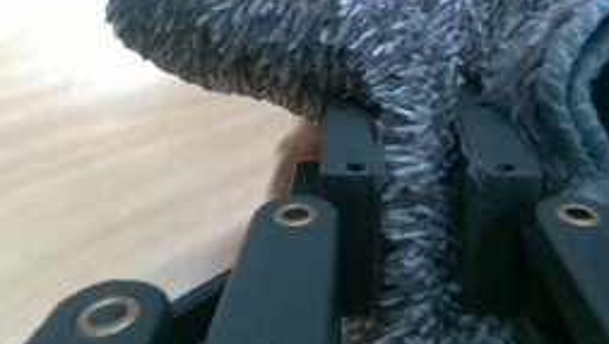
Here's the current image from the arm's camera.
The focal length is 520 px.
The grey cloth @ (420,181) or the surface at (256,261): which one is nearer the camera? -> surface at (256,261)
The surface at (480,18) or the surface at (518,297): which one is nearer the camera? -> surface at (518,297)
The surface at (56,109) or the surface at (357,51): which one is nearer the camera? -> surface at (357,51)
